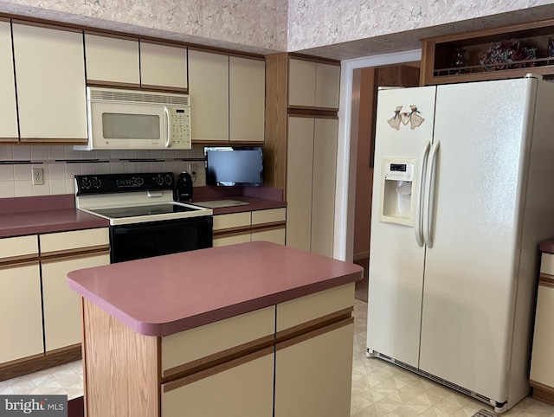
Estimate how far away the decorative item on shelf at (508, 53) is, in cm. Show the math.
Opposite edges: (479, 59), (537, 52)
True size ~ 36.1 cm
Size in pixels = sqrt((537 - 479)**2 + (59 - 52)**2) = 58 px
Focal length ~ 470 px
Depth = focal length * true size / size in pixels = 470 * 36.1 / 58 = 292.5 cm
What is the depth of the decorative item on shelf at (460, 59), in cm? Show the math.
Opposite edges: (461, 48), (457, 74)
True size ~ 18.2 cm
Size in pixels = sqrt((461 - 457)**2 + (74 - 48)**2) = 26 px
Depth = focal length * true size / size in pixels = 470 * 18.2 / 26 = 329.0 cm
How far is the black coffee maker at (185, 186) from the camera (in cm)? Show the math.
Opposite edges: (184, 171), (184, 202)
True size ~ 25.2 cm
Size in pixels = 202 - 171 = 31 px
Depth = focal length * true size / size in pixels = 470 * 25.2 / 31 = 382.1 cm
